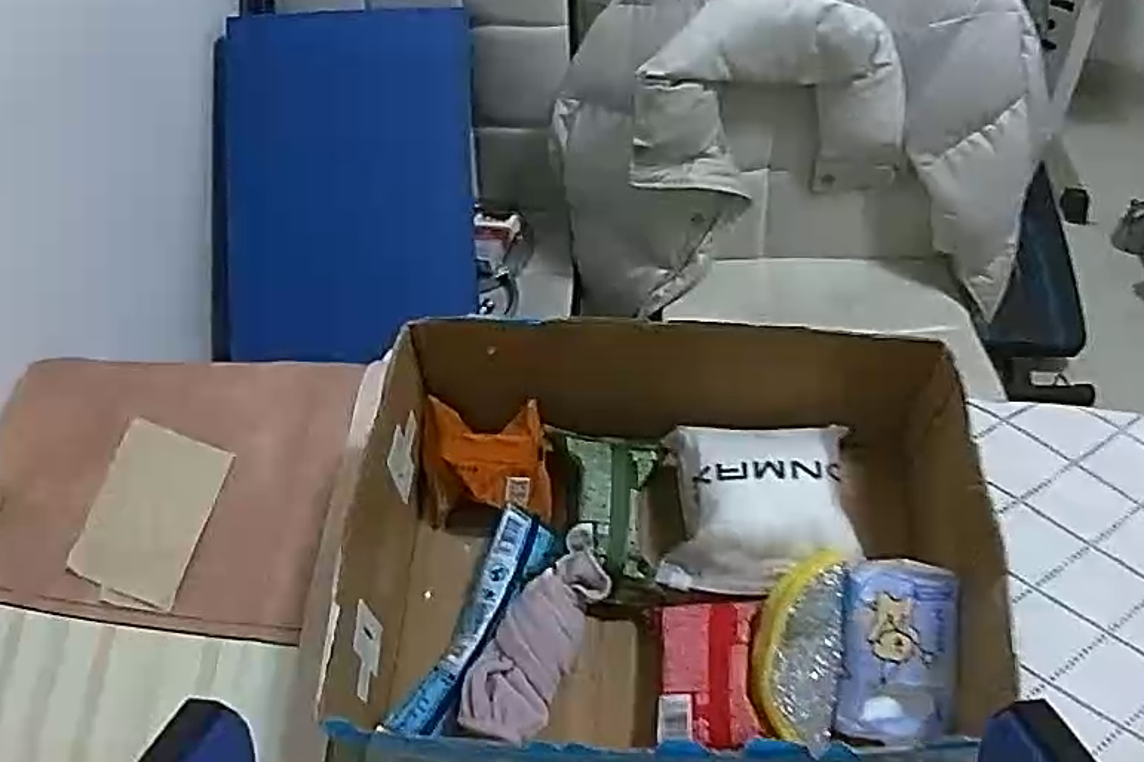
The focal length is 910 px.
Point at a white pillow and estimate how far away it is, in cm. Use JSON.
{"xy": [760, 498], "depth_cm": 51.8}
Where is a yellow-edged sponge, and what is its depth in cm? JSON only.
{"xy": [790, 654], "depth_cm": 47.2}
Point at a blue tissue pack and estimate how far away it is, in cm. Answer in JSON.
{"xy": [886, 647], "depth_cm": 47.4}
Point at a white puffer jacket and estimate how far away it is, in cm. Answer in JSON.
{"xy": [853, 37], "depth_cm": 89.1}
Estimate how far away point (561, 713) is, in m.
0.503
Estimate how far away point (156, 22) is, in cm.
76.7
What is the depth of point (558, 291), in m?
1.110
